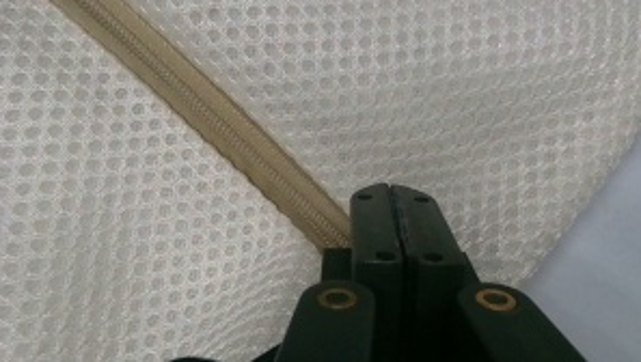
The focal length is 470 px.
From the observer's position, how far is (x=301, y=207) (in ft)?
0.335

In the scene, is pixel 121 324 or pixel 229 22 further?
pixel 229 22

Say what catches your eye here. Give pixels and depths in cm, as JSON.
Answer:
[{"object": "zipper", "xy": [182, 89], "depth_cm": 10.7}]

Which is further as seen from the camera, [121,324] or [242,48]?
[242,48]

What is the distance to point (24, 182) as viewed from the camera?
100mm

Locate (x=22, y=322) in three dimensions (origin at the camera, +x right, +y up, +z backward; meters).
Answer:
(-0.058, -0.028, -0.093)

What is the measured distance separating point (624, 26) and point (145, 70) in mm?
123

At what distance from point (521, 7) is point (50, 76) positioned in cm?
11.7

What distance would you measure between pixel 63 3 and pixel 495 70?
0.109 metres

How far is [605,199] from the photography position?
11.4 cm

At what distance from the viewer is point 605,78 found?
0.388ft

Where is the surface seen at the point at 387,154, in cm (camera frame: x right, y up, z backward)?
(1.5, 0.6, -10.3)

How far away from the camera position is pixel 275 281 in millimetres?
97

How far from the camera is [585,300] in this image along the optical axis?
0.353 feet

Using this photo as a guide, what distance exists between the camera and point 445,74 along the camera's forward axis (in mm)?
113

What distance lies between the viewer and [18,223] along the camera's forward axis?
0.098 metres
